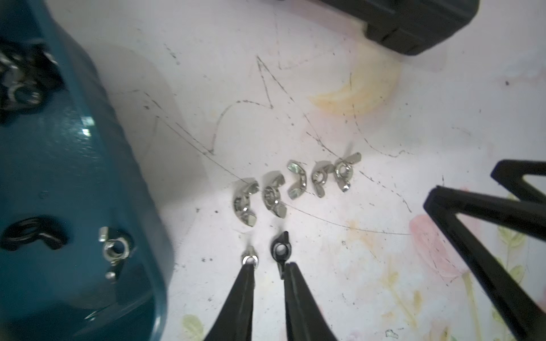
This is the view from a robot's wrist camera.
which way to nudge the arm for the small black wing nut at (x=281, y=251), left or right -> Right
Would the hand remain short of the small silver wing nut at (x=250, y=257) following a 3 cm forward move along its axis? Yes or no? -> Yes
What distance separates the small black wing nut at (x=281, y=251) from the camera? -> 19.0 cm
Find the left/right offset of the small silver wing nut at (x=250, y=257) relative to the tips of the gripper. -> 1.9 cm left
